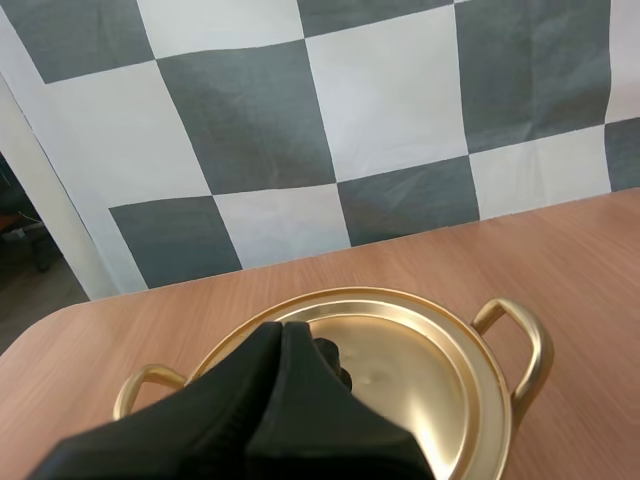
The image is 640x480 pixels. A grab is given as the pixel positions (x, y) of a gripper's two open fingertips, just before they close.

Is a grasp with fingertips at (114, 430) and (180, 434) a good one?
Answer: Yes

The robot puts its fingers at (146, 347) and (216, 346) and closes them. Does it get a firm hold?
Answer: No

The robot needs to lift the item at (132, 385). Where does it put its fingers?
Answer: [[138, 406], [180, 415]]

